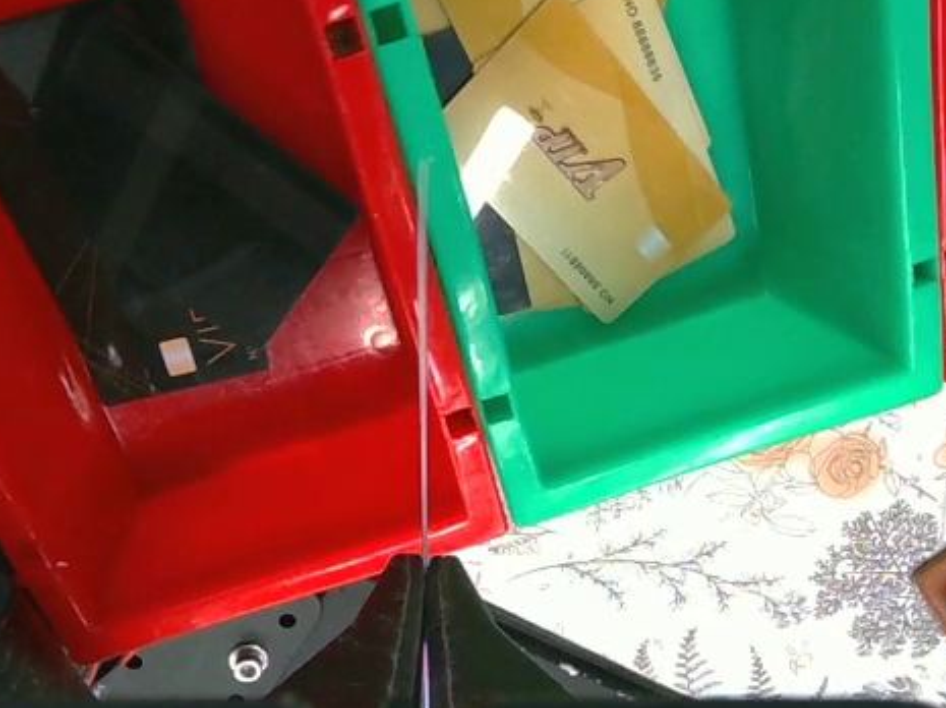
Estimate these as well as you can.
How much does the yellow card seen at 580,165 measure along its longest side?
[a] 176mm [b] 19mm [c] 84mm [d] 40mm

c

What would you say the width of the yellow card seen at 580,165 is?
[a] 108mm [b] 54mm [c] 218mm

b

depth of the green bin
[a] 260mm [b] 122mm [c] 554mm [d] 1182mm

a

